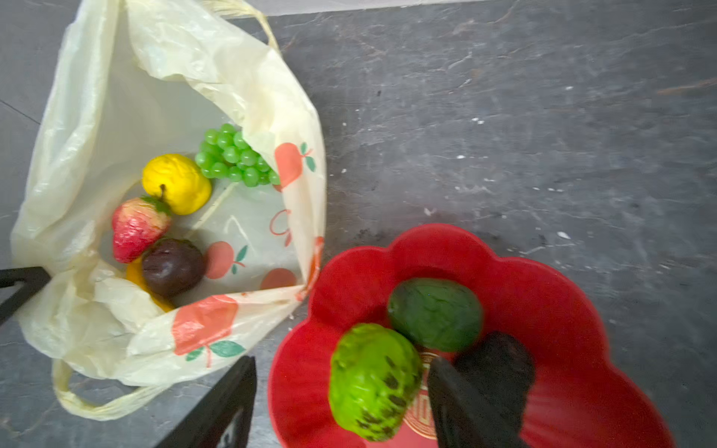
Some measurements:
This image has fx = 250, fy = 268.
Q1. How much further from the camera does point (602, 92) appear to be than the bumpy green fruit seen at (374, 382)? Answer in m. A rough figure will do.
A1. ~0.12 m

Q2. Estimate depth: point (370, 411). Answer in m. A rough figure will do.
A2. ~0.16 m

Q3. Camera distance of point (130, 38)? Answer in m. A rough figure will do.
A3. ~0.20 m

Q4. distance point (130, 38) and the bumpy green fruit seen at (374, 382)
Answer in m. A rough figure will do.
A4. ~0.31 m

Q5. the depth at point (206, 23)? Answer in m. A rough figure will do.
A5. ~0.20 m

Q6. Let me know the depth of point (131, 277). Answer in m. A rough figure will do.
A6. ~0.27 m

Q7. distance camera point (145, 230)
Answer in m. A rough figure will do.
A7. ~0.27 m

